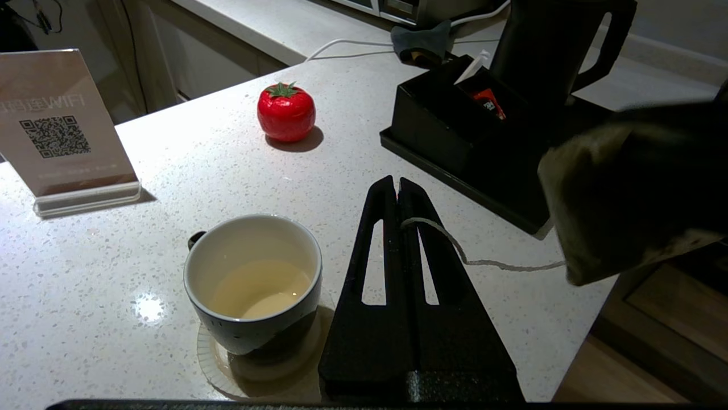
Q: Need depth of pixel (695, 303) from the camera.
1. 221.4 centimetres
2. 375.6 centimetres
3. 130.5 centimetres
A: 3
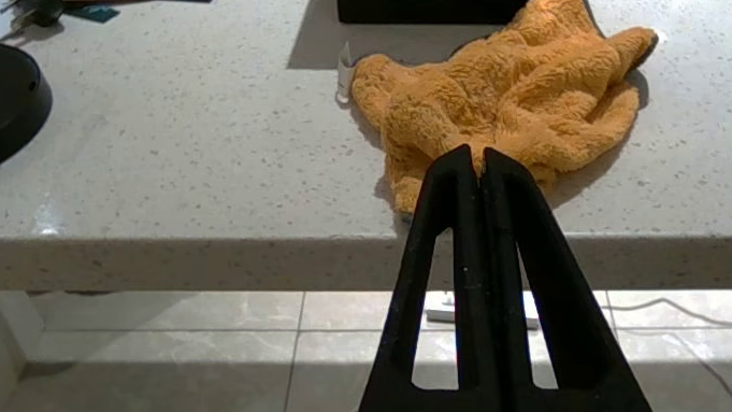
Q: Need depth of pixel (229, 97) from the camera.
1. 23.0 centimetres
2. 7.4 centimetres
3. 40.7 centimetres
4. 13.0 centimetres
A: 3
